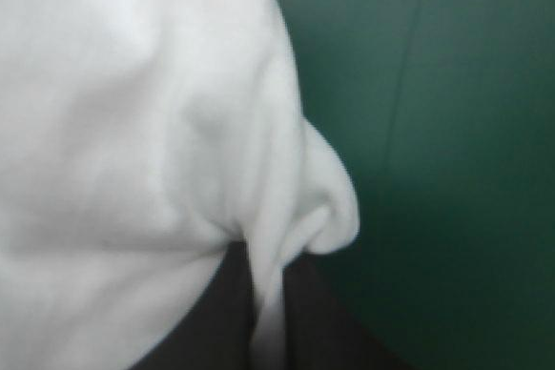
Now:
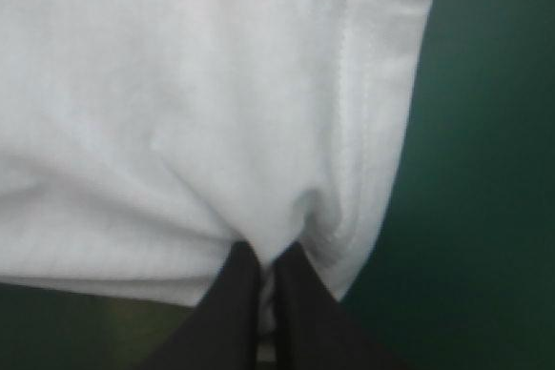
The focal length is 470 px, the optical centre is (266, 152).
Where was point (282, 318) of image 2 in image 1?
on the gripper
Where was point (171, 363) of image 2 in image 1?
on the gripper
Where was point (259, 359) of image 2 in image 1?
on the gripper
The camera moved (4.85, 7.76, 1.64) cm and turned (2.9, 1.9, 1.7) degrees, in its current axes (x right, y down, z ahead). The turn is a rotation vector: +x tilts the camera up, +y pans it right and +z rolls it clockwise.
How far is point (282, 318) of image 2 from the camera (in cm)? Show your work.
In image 1: it moves with the camera, so can't triangulate
Depth by eye ~ 9.4 cm
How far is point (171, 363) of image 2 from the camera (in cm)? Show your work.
In image 1: it moves with the camera, so can't triangulate
Depth by eye ~ 6.8 cm
